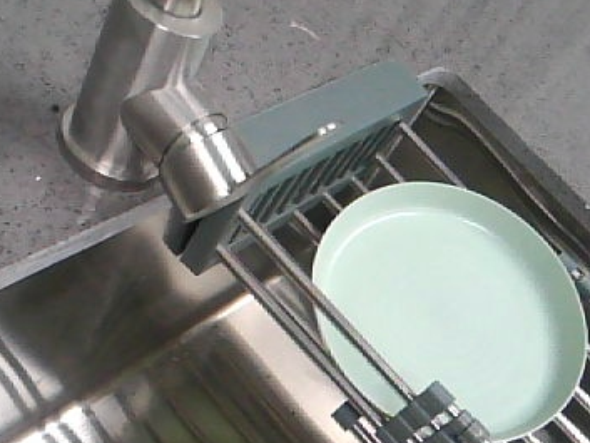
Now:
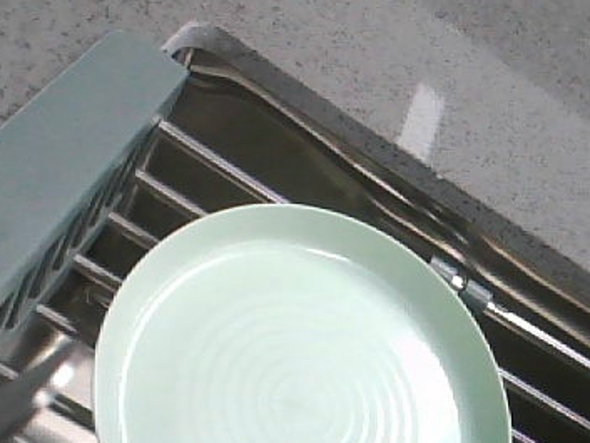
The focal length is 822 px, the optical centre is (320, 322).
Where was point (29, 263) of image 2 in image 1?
[305, 163]
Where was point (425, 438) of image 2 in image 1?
[520, 368]
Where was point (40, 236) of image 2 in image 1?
[315, 151]
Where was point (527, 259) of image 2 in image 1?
out of view
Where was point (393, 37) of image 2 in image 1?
[588, 114]
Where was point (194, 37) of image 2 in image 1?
[439, 78]
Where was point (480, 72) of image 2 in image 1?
out of view
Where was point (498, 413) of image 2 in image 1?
[578, 364]
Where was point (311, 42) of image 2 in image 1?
[522, 101]
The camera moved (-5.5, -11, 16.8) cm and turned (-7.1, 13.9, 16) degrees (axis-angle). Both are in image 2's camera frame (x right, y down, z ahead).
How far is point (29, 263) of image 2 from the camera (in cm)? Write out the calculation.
In image 1: (305, 163)
Lens distortion: small
Corrected for the turn = (305, 163) rotated by (7.1, -13.9, -16) degrees = (37, 86)
Disparity in y = 86 - 263 = -177 px
Pixels from centre = 86 - 322 = -236 px
Depth = (focal length · move down - pixels from centre · move ahead) / disparity = (822 · (-11) - (-236) · 16.8) / (-177) = (-9042 - (-3964.8)) / (-177) = -5077.2 / (-177) = 28.7 cm
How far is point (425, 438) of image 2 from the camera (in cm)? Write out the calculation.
In image 1: (520, 368)
Lens distortion: small
Corrected for the turn = (520, 368) rotated by (7.1, -13.9, -16) degrees = (310, 239)
Disparity in y = 239 - 438 = -199 px
Pixels from centre = 239 - 322 = -83 px
Depth = (focal length · move down - pixels from centre · move ahead) / disparity = (822 · (-11) - (-83) · 16.8) / (-199) = (-9042 - (-1394.4)) / (-199) = -7647.6 / (-199) = 38.4 cm
